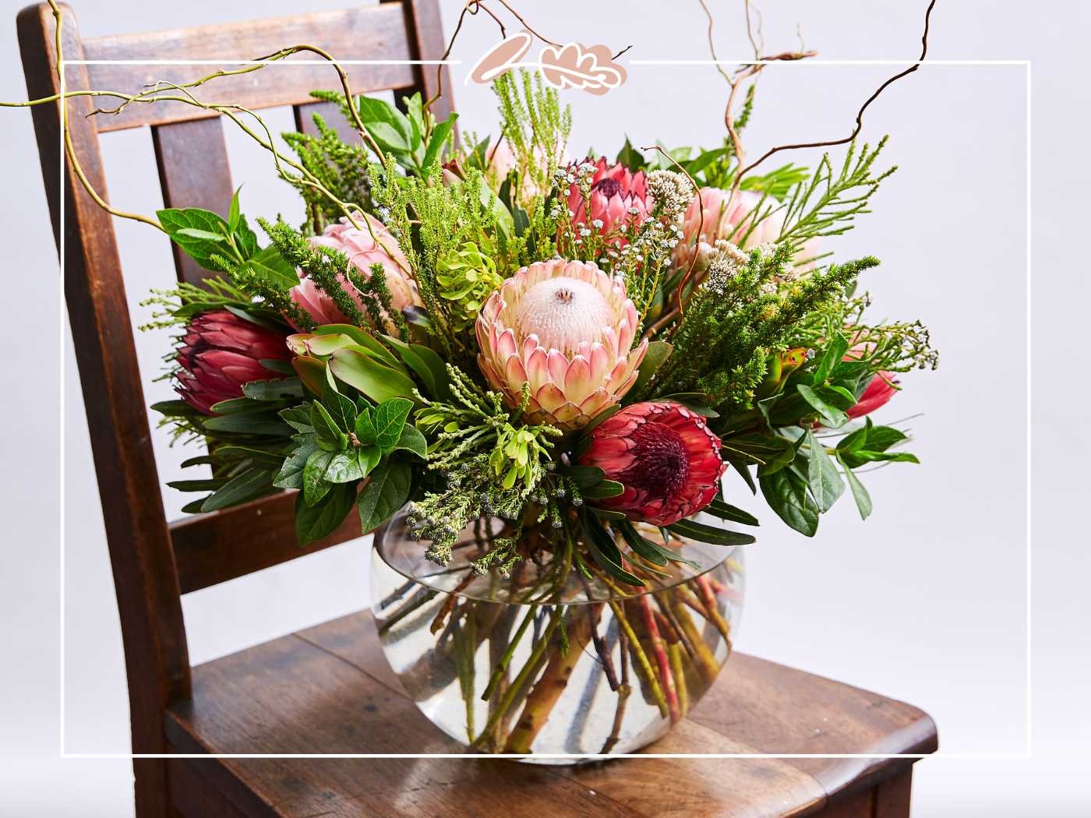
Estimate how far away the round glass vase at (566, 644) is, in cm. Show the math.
Edges: (372, 612), (732, 645)
Real size: about 22.5 cm
Apparent size = sqrt((732 - 372)^2 + (645 - 612)^2) = 362 px
Focal length: about 1170 px
Distance = focal length * real size / apparent size = 1170 * 22.5 / 362 = 72.7 cm
